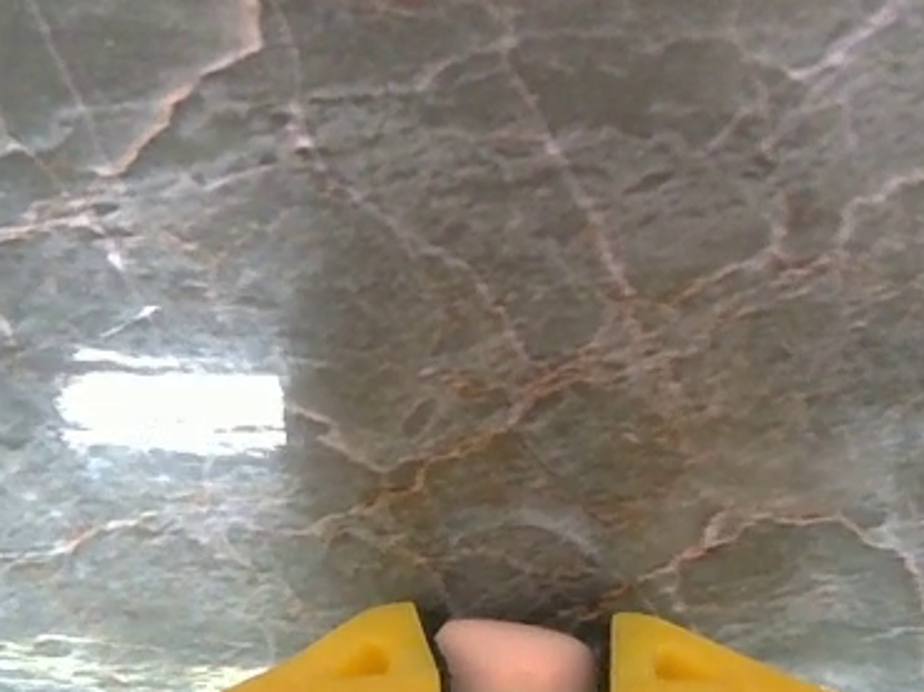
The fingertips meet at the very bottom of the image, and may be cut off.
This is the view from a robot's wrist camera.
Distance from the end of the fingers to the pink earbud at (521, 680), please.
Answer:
0.5 centimetres
